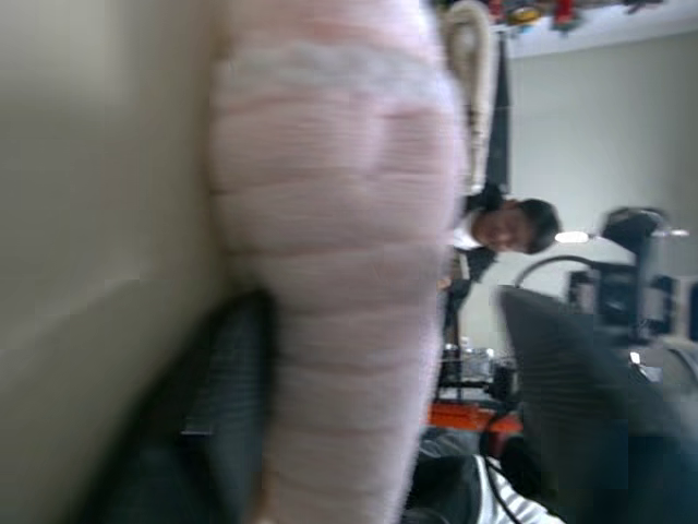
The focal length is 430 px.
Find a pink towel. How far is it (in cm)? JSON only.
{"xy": [338, 141], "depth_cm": 7.5}
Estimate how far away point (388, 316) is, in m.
0.086
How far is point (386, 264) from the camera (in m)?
0.083
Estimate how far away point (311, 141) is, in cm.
7.5
